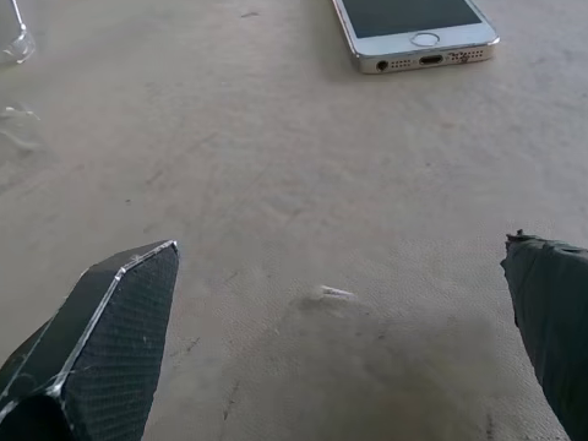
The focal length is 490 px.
Say which is nearer to the lens: pixel 566,132 or the phone at 404,1.
=> Pixel 566,132
Which lies at a shorter distance from the camera: pixel 486,211 or pixel 462,97?
=> Pixel 486,211
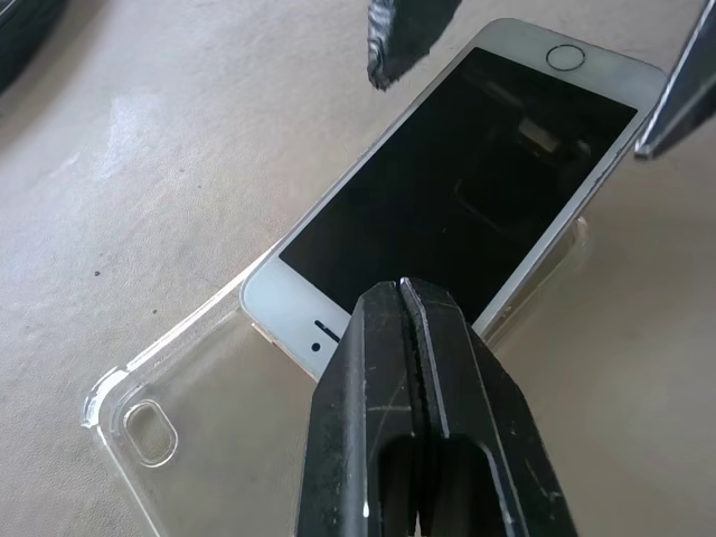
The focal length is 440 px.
Say which is nearer to the lens: pixel 149,139 or pixel 585,168.
=> Pixel 585,168
Which lies at a shorter distance from the camera: pixel 197,99 or pixel 283,250?
=> Pixel 283,250
